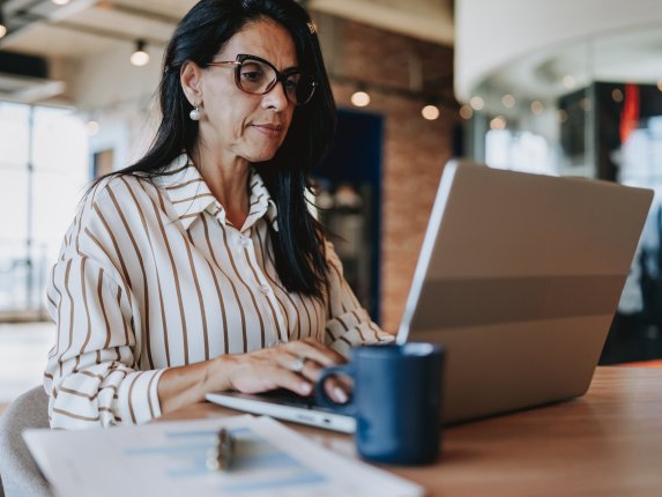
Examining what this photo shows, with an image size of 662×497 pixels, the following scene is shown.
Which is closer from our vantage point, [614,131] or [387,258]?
[614,131]

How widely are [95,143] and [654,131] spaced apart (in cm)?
798

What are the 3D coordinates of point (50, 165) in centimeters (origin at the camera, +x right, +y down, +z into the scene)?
(-462, -136, 1323)

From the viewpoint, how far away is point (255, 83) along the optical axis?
5.12ft

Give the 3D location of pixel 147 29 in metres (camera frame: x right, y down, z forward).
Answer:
(-1.95, -2.32, 8.53)

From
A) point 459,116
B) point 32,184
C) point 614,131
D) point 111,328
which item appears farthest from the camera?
point 32,184

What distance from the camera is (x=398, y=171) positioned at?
30.8 ft

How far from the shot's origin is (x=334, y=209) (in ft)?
29.2

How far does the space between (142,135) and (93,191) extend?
1.18ft

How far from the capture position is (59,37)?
10.6m

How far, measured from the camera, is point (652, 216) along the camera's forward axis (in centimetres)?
634

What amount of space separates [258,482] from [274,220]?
3.58 feet

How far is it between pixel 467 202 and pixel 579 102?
6265 millimetres

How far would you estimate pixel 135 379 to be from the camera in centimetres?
118

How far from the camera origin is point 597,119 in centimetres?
660

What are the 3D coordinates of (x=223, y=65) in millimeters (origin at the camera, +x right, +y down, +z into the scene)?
(-212, -361, 1585)

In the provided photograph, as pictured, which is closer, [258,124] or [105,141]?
[258,124]

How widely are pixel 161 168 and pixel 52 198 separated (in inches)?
491

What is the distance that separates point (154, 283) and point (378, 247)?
7.77m

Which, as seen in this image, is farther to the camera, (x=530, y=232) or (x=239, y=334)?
(x=239, y=334)

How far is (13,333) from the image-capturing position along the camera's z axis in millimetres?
11744

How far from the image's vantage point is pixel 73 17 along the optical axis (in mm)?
8983

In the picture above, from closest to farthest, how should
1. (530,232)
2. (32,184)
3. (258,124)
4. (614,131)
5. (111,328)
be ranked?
1. (530,232)
2. (111,328)
3. (258,124)
4. (614,131)
5. (32,184)
